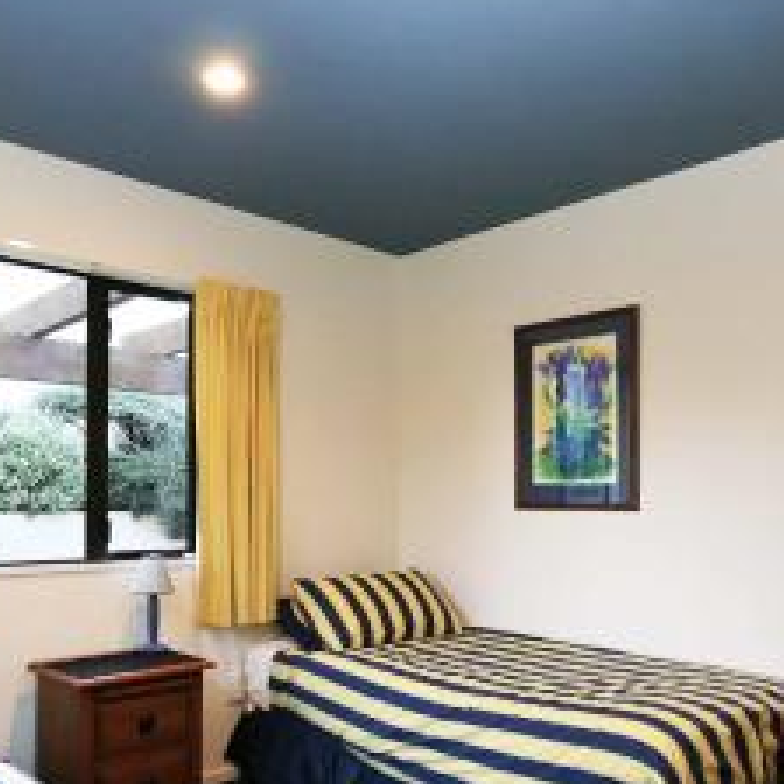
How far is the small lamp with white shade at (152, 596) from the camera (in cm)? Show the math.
Opposite edges: (151, 554), (151, 649)
Real size ≈ 37.6 cm
Size in the image = 649 - 554 = 95 px
Focal length ≈ 810 px
Depth = focal length × real size / size in the image = 810 × 37.6 / 95 = 320.6 cm
